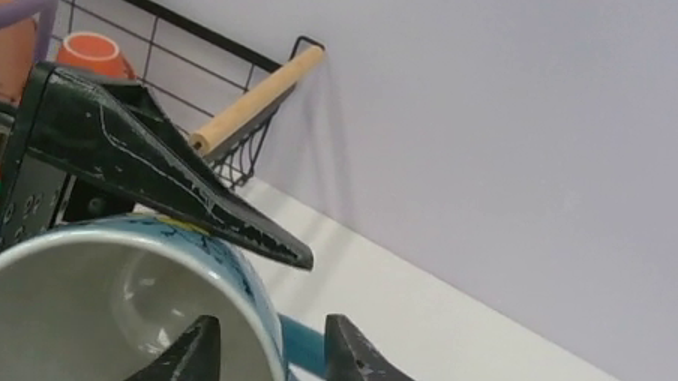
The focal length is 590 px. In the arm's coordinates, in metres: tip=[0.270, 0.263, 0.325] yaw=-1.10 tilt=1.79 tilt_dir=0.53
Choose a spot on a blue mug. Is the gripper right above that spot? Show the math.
Blue mug: pixel (78, 306)
Spot straight below the gripper: (256, 368)
Offset right in the image ≈ -0.053 m
Offset up in the image ≈ 0.024 m
Image right, in the arm's axes = (cos(yaw), sin(yaw)) = (cos(-1.10), sin(-1.10)) = (0.454, -0.891)
Image up, in the arm's axes = (-sin(yaw), cos(yaw)) = (0.891, 0.454)
Move = offset right × image right + offset up × image up = -0.053 × (0.454, -0.891) + 0.024 × (0.891, 0.454) = (-0.003, 0.058) m
New position = tip + move = (0.270, 0.263) + (-0.003, 0.058) = (0.267, 0.321) m
Distance to move = √((-0.003)² + 0.058²) = 0.058 m
Lined up (within 0.02 m)? 0.058 ≥ 0.02, so no
